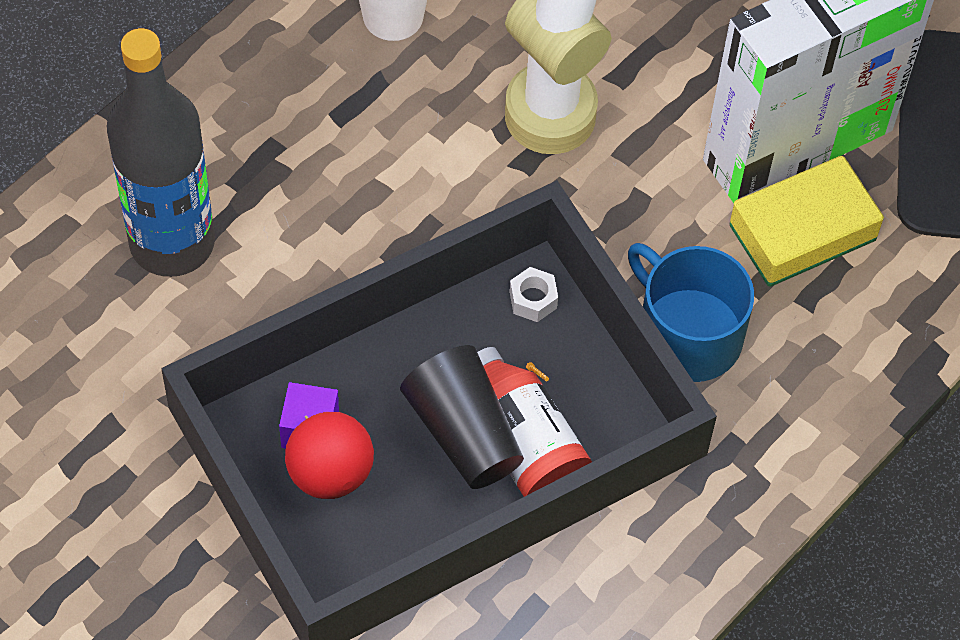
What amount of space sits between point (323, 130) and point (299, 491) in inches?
14.22

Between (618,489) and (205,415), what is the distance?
34.7 centimetres

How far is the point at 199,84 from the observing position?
229.2 cm

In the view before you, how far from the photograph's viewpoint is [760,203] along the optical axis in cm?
220.0

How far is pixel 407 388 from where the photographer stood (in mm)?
2049

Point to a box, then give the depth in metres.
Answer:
[808,85], 2.118 metres

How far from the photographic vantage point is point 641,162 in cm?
226.4

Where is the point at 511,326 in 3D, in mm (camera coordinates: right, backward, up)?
(27, -2177, -6)

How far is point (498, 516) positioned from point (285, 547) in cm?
18.8

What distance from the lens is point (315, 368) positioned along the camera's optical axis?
2.152 metres

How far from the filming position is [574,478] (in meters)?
2.030

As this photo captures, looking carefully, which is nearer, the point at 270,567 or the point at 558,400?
the point at 270,567

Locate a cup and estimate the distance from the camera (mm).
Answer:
(464, 415), 2024 mm

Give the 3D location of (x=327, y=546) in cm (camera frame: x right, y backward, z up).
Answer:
(-12.6, -207.4, -18.8)

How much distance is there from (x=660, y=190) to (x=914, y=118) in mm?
246

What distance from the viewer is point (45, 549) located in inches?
81.45

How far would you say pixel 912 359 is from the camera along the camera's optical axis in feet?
7.137

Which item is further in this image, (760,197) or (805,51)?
(760,197)
